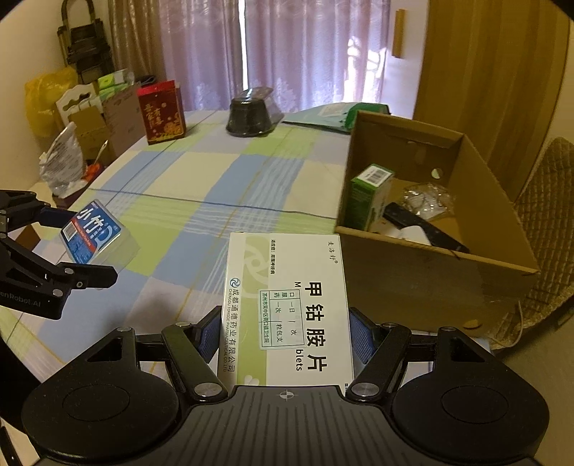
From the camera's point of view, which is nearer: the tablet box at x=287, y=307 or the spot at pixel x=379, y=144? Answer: the tablet box at x=287, y=307
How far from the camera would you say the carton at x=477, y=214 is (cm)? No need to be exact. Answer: 33 centimetres
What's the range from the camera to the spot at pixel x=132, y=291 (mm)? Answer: 317 millimetres
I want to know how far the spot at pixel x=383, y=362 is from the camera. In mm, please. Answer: 69 millimetres
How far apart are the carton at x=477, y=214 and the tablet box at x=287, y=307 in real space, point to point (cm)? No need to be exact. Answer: 36 centimetres
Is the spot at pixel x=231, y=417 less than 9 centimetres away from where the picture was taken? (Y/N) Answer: Y
